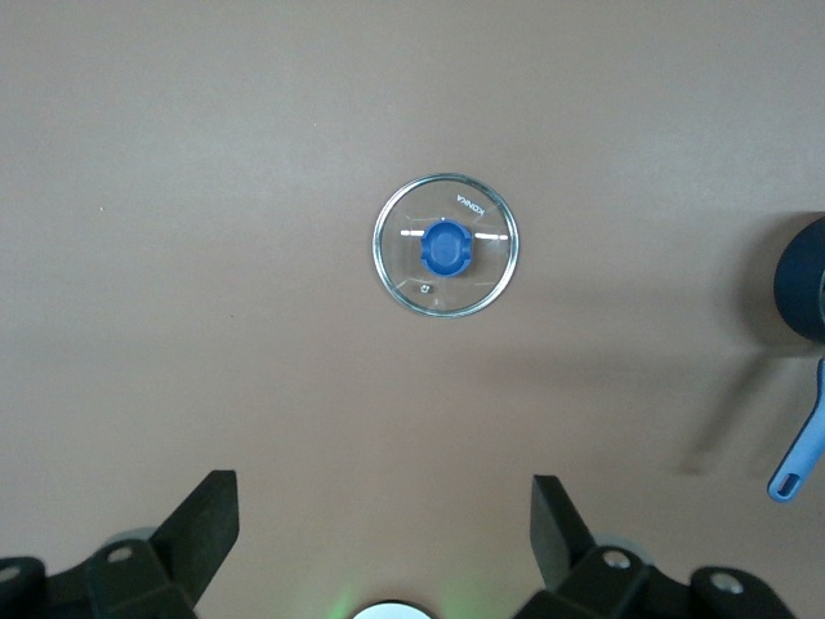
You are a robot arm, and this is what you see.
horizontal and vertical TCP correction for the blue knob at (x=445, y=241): Right by 2 inches, up by 4 inches.
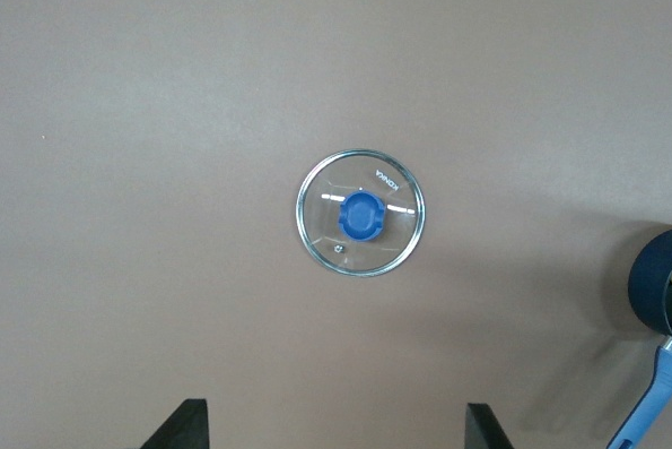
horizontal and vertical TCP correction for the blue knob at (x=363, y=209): Right by 0 inches, up by 4 inches.
